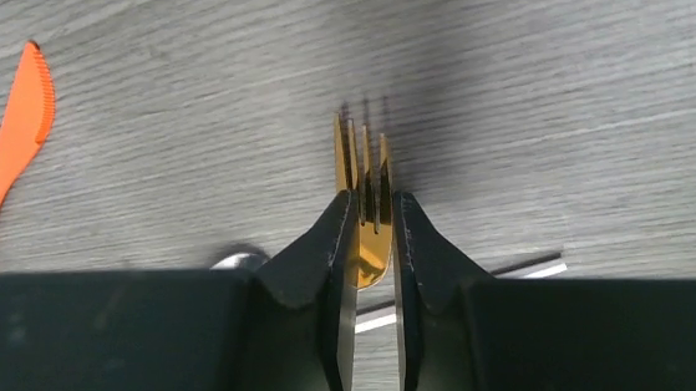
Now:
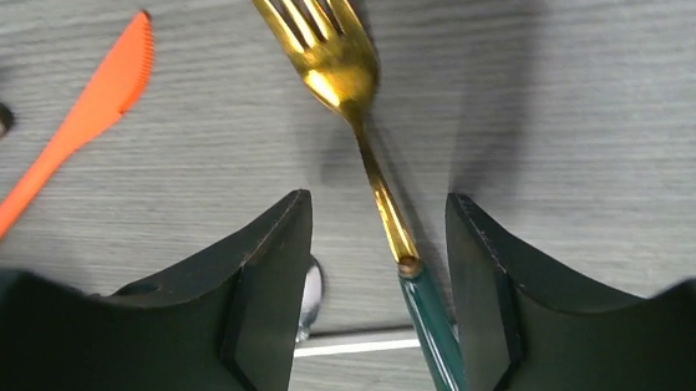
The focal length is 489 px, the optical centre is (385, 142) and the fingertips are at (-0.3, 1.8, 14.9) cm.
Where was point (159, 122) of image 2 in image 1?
[76, 146]
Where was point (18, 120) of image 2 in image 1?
out of view
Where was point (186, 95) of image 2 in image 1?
[90, 115]
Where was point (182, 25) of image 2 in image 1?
[68, 48]
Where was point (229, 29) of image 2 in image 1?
[109, 44]
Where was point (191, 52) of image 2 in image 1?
[82, 73]
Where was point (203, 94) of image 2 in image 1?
[105, 111]
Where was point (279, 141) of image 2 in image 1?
[184, 145]
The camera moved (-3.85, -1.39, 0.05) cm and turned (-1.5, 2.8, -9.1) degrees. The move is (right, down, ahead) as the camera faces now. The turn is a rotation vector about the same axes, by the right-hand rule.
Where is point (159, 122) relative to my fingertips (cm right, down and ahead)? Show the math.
Same point in image 1: (76, 146)
Lens distortion: small
With the camera's turn undone = (76, 146) rotated by (1.5, -2.8, 9.1) degrees = (46, 81)
Parallax in x = 46 − 159 = -113 px
Pixels from centre = 46 − 385 = -339 px
Depth = (focal length × move right − pixels from centre × move ahead) ÷ parallax = (489 × (-3.85) − (-339) × 0.05) ÷ (-113) = (-1882.65 − (-16.95)) ÷ (-113) = -1865.7 ÷ (-113) = 16.5 cm
Right of the camera = (x − centre x) × depth ÷ focal length = (159 − 385) × 16.5 ÷ 489 = -7.6 cm
Down from the camera = (y − centre y) × depth ÷ focal length = (122 − 142) × 16.5 ÷ 489 = -0.7 cm
From the fingertips = (right, down, depth) − fingertips = (-7.6, -0.7, 16.5) − (-0.3, 1.8, 14.9) = (-7.3, -2.5, 1.6) cm
Between the fingers? no
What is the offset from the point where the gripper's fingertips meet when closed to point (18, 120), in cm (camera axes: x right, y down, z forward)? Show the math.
Same point in image 1: out of view, so can't triangulate
Depth ≈ 17.4 cm
Right of the camera ≈ -13.3 cm
Down from the camera ≈ -0.8 cm
From the fingertips = (right, down, depth) − fingertips = (-13.3, -0.8, 17.4) − (-0.3, 1.8, 14.9) = (-13.0, -2.6, 2.5) cm
Between the fingers? no
